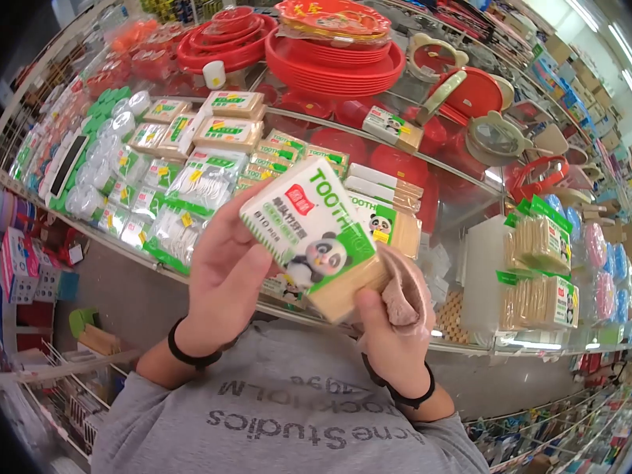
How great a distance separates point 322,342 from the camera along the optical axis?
0.378 metres

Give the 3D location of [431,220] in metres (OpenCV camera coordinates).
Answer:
(0.388, -0.059, 0.756)

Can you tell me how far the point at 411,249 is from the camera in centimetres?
33.2

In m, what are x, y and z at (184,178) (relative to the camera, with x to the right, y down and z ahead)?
(-0.237, -0.104, 0.385)

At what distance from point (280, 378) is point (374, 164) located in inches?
26.00

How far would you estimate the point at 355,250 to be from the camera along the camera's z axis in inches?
6.96

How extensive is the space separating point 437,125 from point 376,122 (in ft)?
1.680

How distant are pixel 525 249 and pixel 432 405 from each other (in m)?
0.284

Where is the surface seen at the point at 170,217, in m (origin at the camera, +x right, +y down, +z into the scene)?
(-0.255, -0.035, 0.371)

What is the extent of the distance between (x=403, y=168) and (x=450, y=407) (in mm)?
682

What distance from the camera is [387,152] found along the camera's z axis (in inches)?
28.38

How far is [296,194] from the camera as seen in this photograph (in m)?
0.151

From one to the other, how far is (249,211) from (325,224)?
0.168 ft

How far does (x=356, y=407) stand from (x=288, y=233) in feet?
0.782

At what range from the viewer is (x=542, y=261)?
24.7 centimetres

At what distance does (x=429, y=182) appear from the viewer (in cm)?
74.3

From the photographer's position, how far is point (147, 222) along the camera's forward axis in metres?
0.370

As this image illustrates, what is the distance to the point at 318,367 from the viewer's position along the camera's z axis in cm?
32.5
